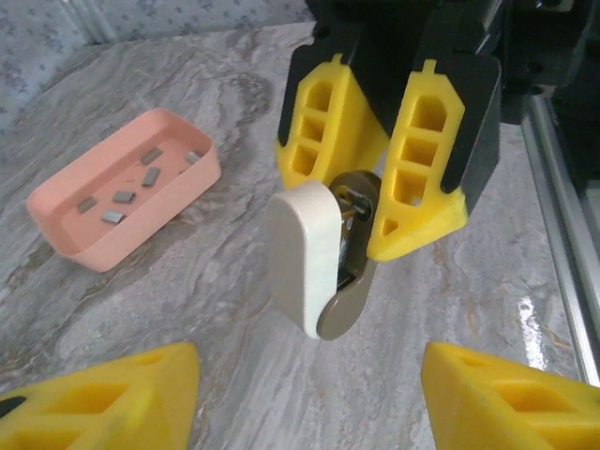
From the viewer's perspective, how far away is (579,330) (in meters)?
0.257

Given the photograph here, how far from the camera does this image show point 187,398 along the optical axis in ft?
0.286

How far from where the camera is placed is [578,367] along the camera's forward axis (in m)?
0.244

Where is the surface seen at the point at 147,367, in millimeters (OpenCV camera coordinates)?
(-32, 29, 75)

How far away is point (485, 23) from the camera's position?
103mm

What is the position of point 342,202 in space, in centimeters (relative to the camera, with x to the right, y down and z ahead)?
(1.4, -0.9, 13.5)

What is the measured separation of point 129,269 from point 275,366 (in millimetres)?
181

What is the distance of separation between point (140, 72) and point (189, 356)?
0.619 m

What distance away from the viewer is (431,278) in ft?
0.977

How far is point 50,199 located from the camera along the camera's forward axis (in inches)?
15.81

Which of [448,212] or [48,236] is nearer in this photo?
[448,212]

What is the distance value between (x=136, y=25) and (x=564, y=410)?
86.2 cm

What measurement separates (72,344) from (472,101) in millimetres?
364

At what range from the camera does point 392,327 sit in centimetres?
28.1

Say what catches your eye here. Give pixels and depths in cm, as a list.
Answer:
- pink tray (155, 226): 37.2 cm
- staples (123, 196): 41.2 cm

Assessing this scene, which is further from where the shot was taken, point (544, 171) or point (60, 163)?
point (60, 163)

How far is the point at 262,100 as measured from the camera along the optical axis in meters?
0.481

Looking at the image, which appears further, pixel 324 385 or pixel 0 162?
pixel 0 162
